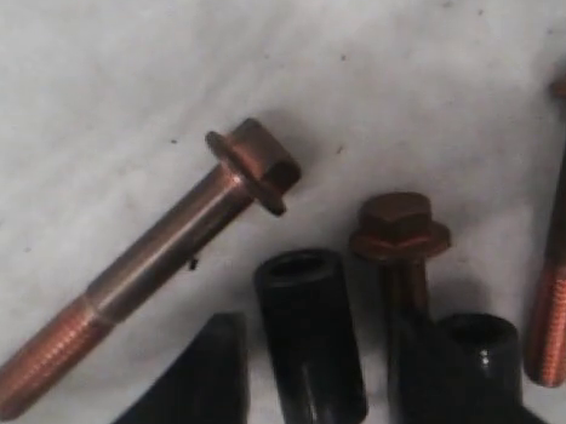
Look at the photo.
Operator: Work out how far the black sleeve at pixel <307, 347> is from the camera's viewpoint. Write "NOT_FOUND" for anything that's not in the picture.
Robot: Relative to the camera, the black sleeve at pixel <307, 347> sits at a depth of 0.113 m.
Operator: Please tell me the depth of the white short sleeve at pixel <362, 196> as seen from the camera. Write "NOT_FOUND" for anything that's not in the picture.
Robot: NOT_FOUND
